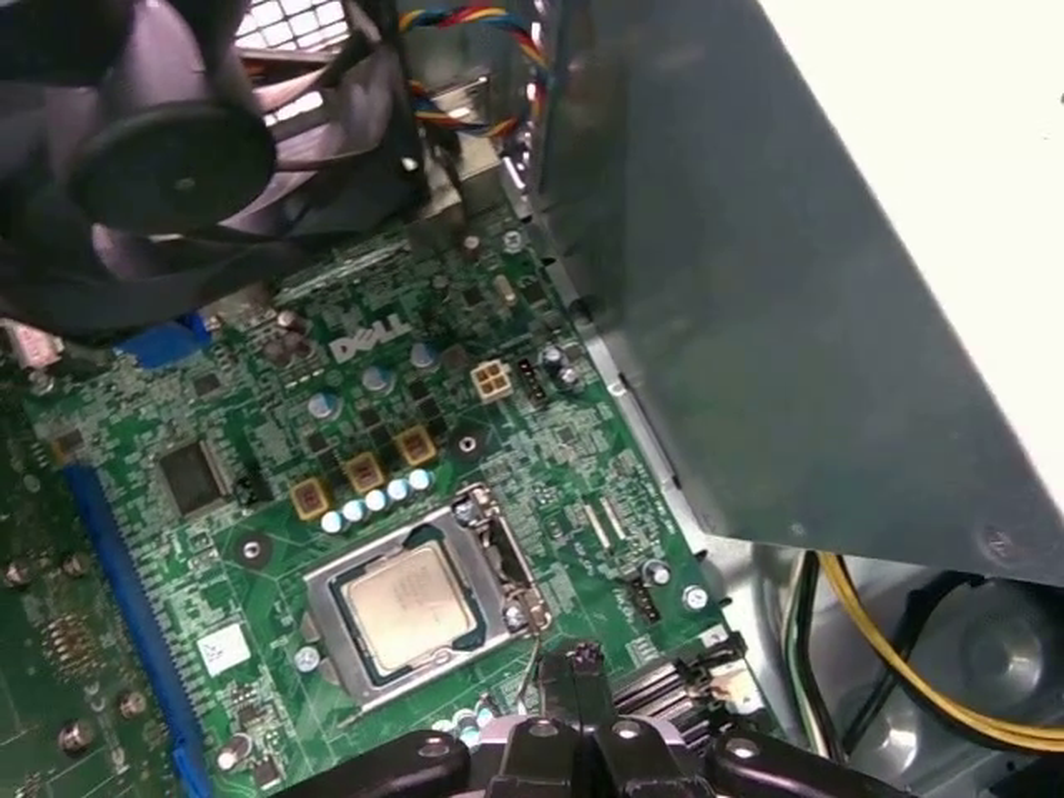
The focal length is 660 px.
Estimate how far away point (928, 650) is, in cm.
22.4
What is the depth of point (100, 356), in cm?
20.5
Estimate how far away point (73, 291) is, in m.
0.144
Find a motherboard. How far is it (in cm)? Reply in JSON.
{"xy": [353, 507], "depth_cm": 20.3}
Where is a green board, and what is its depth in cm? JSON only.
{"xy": [559, 461], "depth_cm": 21.6}
